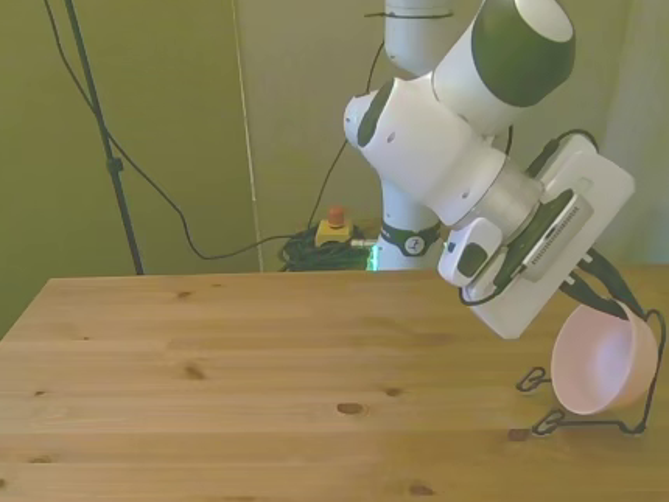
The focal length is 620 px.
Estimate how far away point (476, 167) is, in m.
0.562
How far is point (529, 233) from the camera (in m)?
0.583
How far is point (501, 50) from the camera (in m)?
0.523
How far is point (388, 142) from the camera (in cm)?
55.7
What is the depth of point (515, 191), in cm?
56.5
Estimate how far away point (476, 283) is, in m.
0.596
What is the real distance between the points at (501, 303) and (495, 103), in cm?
18.9
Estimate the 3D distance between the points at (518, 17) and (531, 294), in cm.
25.0
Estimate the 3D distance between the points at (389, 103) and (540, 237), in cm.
19.5
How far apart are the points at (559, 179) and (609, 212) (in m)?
0.059
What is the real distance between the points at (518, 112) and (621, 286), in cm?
20.1
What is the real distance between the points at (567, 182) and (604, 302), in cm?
12.8
